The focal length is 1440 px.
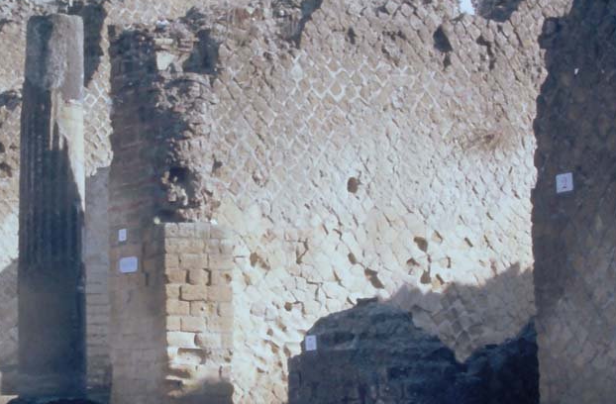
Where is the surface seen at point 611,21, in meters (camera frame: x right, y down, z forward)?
(1.54, -0.92, 7.40)

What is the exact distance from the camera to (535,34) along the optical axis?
1357 cm

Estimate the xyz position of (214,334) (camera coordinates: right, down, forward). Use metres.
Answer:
(-0.69, 0.97, 10.55)

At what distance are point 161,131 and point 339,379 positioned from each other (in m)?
2.98

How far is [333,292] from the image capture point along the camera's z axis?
1155 cm

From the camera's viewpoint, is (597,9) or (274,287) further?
(274,287)

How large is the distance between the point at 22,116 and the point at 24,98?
16cm

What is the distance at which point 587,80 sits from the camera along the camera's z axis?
7504 mm

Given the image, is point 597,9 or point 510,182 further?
point 510,182

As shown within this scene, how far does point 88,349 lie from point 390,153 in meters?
4.63

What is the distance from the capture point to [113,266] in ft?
36.5

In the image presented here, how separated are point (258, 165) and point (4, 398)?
15.4 feet

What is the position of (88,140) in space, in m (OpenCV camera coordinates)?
(-2.61, -0.74, 16.99)

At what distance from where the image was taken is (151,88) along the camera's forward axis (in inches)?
430

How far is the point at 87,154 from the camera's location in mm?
16908

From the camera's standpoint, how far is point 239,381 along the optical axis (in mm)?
10821

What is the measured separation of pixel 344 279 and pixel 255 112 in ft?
5.06

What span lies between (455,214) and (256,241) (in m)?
2.24

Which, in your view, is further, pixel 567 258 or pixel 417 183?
pixel 417 183

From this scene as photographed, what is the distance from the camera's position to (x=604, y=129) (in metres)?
7.30

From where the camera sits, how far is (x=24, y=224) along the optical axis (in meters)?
12.7
